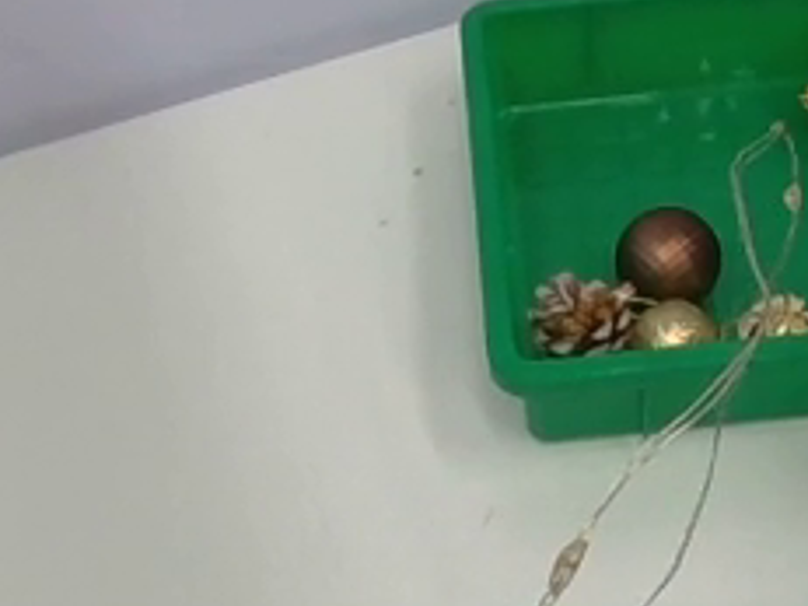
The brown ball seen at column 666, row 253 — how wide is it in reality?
47 mm
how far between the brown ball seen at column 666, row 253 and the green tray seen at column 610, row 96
153 mm
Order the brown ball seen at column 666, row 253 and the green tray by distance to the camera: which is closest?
The brown ball
